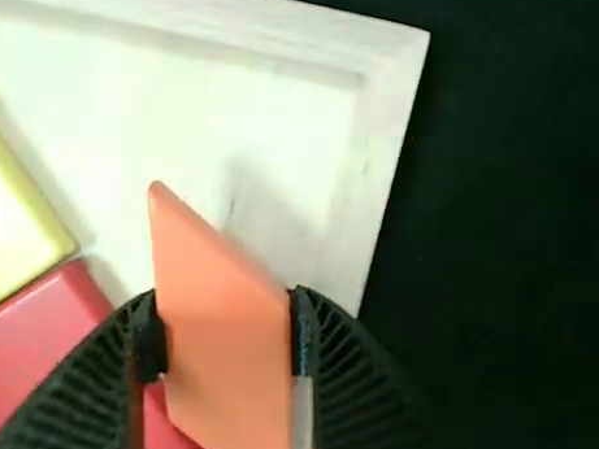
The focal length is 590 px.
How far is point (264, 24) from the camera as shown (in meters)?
0.12

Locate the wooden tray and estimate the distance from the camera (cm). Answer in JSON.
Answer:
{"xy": [383, 123], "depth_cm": 12.7}

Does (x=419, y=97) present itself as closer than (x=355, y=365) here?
No

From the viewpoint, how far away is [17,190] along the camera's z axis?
127 millimetres

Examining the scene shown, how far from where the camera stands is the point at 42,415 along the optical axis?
0.290 ft

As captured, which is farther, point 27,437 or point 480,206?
point 480,206

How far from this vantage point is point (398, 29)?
12.2 cm

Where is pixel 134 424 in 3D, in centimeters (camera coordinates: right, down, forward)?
(-2.6, 3.2, 9.2)

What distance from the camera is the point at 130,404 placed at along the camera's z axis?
0.09 m

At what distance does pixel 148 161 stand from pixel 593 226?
0.10 meters

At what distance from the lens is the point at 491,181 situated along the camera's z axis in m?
0.13

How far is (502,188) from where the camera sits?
0.13 meters

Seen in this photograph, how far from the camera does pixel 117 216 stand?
0.13 m

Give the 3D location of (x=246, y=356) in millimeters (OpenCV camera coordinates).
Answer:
(-11, 27, 118)

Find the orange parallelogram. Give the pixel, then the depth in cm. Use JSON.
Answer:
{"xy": [221, 371], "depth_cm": 12.1}

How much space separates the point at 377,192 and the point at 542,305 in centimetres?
4.5

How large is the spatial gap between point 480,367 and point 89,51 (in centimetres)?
11.2

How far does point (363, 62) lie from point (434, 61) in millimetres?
15
